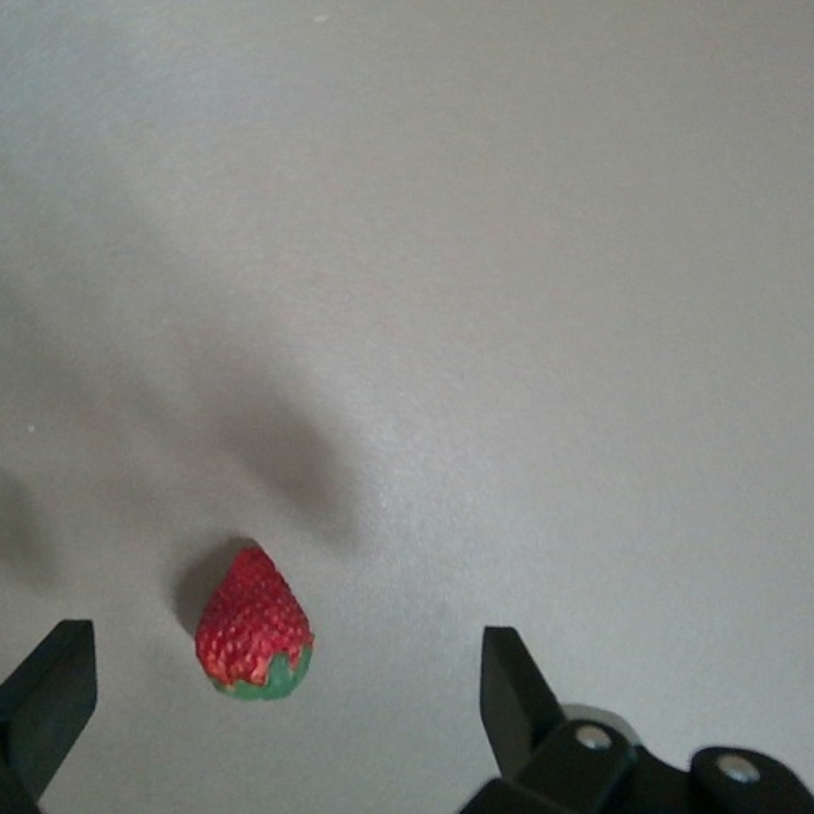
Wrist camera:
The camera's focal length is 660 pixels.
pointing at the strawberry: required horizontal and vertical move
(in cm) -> 0.8 centimeters left and 0.7 centimeters up.
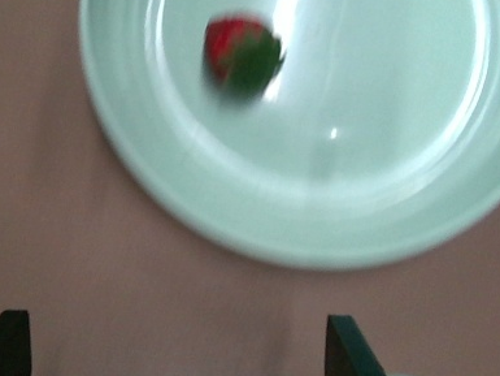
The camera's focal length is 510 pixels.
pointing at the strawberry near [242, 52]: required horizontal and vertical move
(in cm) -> 2.2 centimeters right and 9.8 centimeters up.
